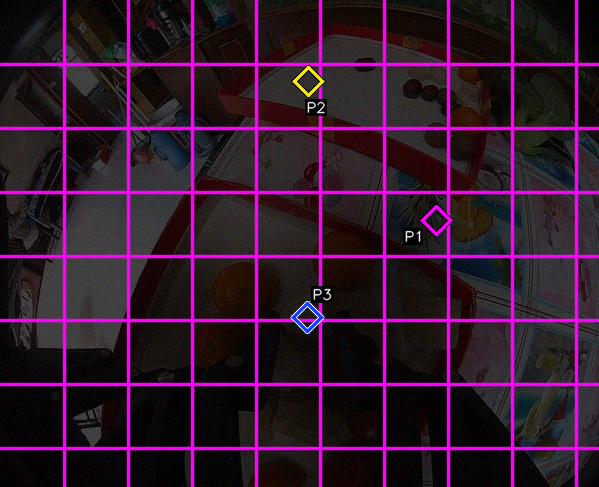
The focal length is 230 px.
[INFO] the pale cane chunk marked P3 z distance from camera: 11.0 centimetres.
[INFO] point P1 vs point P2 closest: Point P1.
